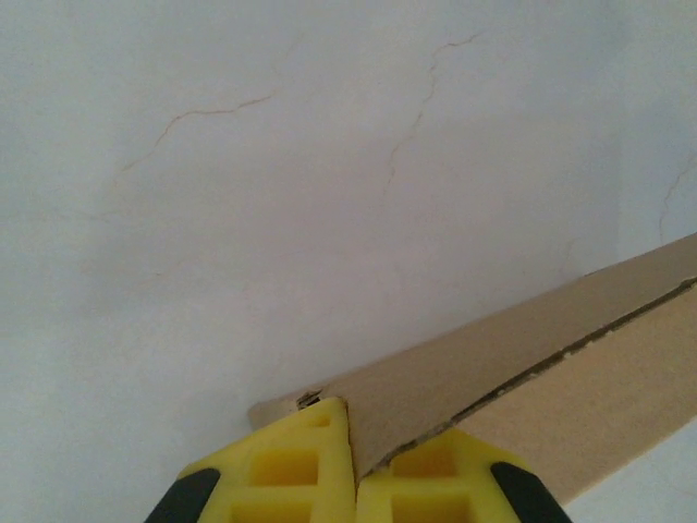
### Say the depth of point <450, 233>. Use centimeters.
32.6 centimeters.

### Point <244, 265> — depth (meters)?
Point <244, 265> sits about 0.272 meters away.

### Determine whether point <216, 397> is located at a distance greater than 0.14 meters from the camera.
yes

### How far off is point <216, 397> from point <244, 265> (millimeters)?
They're about 81 millimeters apart.

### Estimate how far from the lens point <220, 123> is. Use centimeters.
Somewhere near 29.9 centimeters.

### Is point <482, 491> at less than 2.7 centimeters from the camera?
no

